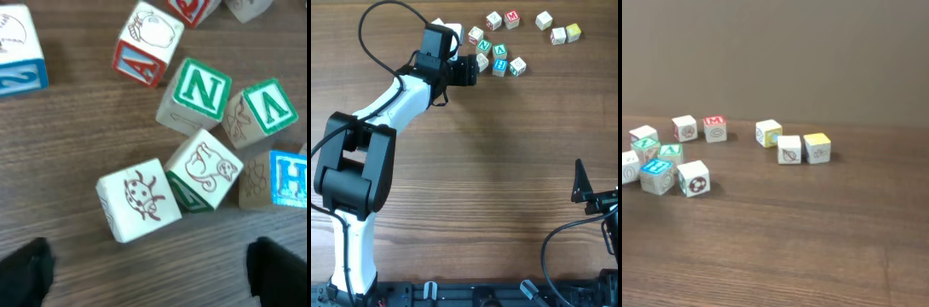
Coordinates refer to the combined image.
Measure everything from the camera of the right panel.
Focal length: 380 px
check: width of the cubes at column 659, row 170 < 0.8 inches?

No

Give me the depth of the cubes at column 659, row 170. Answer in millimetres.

Around 447 millimetres.

